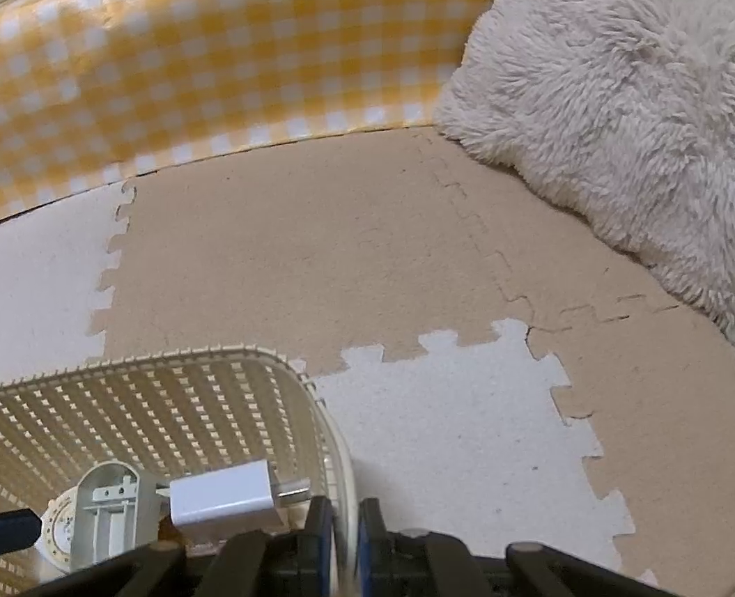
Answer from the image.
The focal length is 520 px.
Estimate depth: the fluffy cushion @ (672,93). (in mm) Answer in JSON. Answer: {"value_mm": 274}
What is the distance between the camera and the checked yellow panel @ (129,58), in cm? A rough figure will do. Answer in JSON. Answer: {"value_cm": 39}
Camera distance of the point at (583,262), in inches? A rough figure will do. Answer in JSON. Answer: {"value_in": 14}
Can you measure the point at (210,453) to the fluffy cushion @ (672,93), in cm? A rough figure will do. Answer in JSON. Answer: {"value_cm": 34}
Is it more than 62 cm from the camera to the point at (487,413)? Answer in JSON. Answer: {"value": false}
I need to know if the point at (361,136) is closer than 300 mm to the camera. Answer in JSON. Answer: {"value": false}
